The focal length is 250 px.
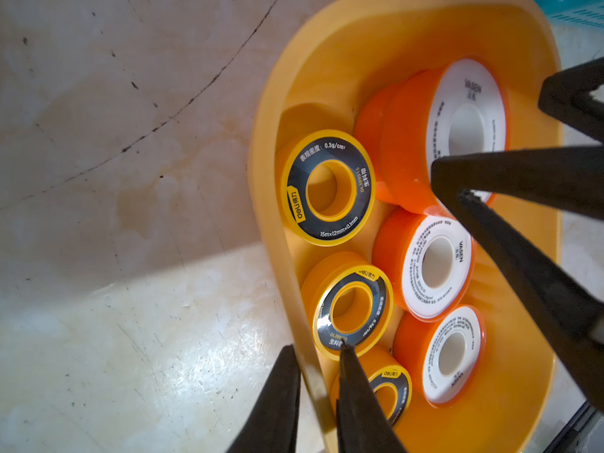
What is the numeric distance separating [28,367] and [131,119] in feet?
0.323

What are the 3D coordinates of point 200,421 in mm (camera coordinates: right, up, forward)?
(-53, -95, 137)

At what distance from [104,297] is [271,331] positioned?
79 millimetres

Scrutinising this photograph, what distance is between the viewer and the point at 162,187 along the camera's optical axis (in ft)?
0.366

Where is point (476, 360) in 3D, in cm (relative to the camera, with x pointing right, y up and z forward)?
(13.6, -9.7, 19.4)

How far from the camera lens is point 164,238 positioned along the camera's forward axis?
0.115 meters

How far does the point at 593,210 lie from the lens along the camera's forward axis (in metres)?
0.059

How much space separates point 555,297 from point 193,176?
0.140m

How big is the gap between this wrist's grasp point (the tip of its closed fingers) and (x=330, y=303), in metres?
0.044

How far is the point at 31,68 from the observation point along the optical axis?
90 mm

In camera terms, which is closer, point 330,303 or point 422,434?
point 330,303

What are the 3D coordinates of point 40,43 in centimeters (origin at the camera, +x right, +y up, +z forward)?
(-9.0, 5.9, 9.0)

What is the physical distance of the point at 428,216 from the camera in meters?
0.148

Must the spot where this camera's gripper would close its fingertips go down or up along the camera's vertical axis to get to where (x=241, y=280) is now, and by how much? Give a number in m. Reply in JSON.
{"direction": "up", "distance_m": 0.022}

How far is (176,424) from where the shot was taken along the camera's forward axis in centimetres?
13.2

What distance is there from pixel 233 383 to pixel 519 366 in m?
0.199

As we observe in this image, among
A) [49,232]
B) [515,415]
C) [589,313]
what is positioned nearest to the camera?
[589,313]

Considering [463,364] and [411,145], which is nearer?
[411,145]

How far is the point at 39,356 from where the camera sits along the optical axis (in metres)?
0.105

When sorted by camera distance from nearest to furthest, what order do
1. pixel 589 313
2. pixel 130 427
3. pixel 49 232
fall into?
pixel 589 313 → pixel 49 232 → pixel 130 427

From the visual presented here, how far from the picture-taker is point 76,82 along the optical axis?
0.311 ft

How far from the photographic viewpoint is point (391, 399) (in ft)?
0.553

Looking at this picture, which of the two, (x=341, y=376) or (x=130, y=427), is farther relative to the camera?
(x=130, y=427)

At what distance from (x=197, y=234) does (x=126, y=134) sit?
4.7 centimetres

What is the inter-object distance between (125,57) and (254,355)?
142mm

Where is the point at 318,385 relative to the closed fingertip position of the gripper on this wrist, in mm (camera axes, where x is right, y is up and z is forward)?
(1, 0, -14)

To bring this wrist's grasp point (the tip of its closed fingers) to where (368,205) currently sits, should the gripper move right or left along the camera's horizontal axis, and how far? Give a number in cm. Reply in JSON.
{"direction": "right", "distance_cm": 3.2}
